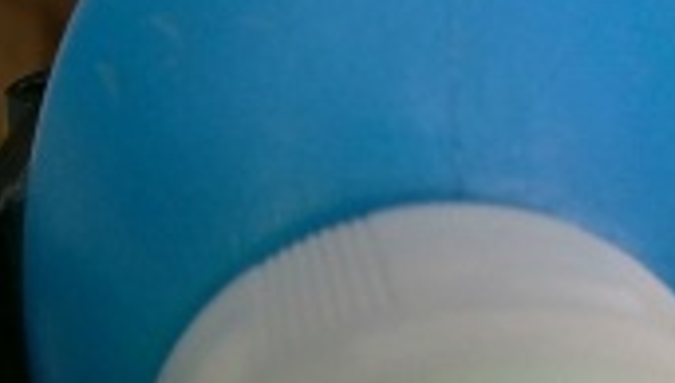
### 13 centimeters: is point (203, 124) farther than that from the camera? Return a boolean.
False

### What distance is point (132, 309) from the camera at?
8.1 centimeters.

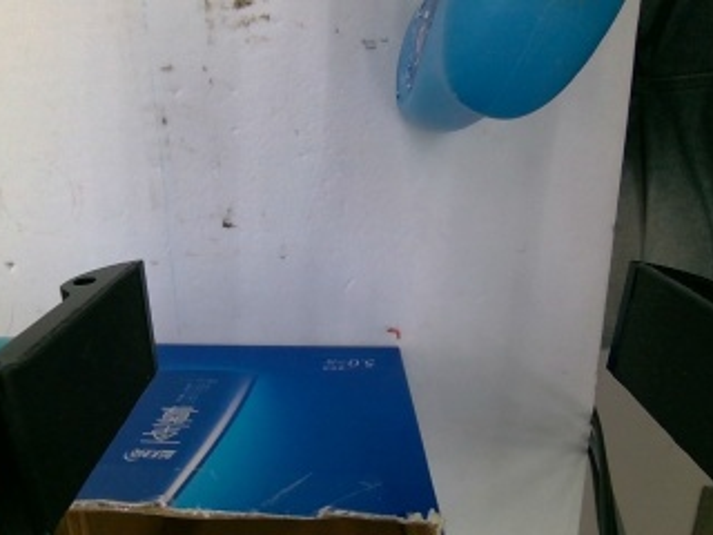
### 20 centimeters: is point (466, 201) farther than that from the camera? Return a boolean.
True

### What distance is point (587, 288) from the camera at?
33.7 centimeters.

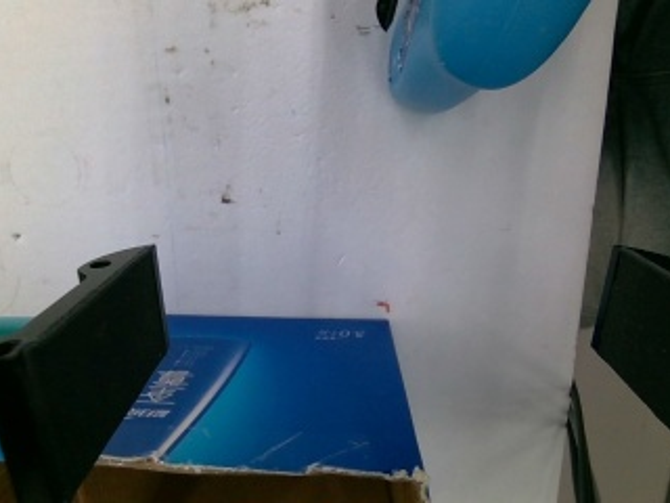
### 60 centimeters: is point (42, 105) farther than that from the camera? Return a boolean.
False

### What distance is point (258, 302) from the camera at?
33.5 centimeters.

